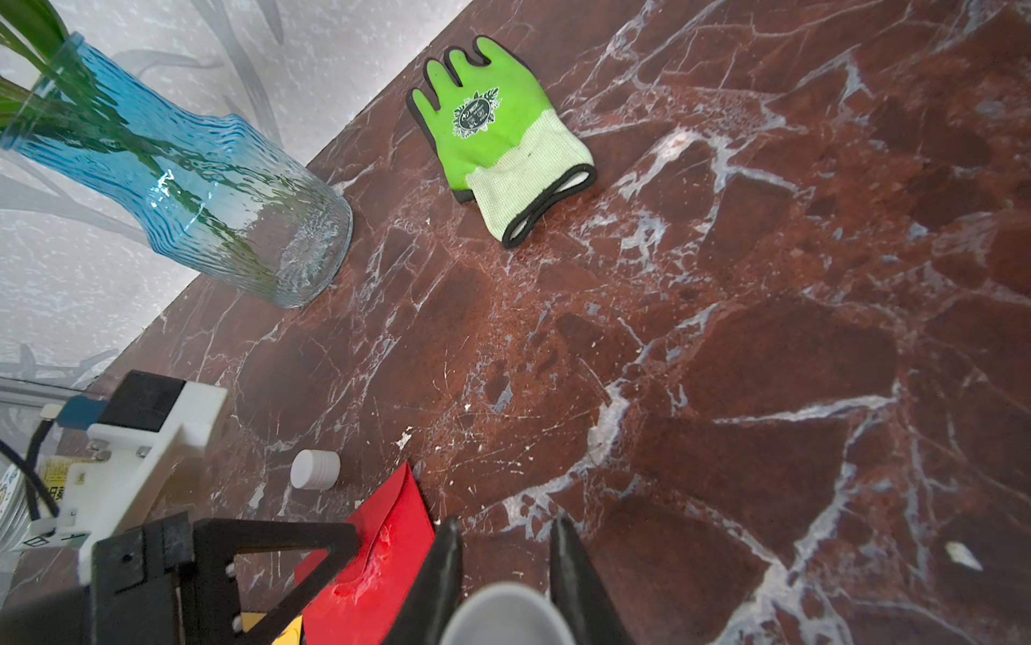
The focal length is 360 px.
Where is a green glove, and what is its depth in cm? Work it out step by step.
Location: (517, 162)
Endpoints: (445, 173), (547, 97)
Size in pixels = √((547 − 445)² + (173 − 97)²) = 127 px
Physical size ≈ 9.1 cm
Distance from the camera = focal length × physical size ÷ size in pixels = 360 × 9.1 ÷ 127 = 25.8 cm
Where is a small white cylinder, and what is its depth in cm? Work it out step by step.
Location: (317, 464)
Endpoints: (292, 468), (339, 471)
Size in pixels = √((339 − 292)² + (471 − 468)²) = 47 px
Physical size ≈ 3.1 cm
Distance from the camera = focal length × physical size ÷ size in pixels = 360 × 3.1 ÷ 47 = 23.7 cm
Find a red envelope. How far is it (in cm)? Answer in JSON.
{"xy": [349, 616], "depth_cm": 21.1}
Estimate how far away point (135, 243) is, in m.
0.519
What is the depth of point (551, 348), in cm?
20.9
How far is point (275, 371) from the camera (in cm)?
34.6
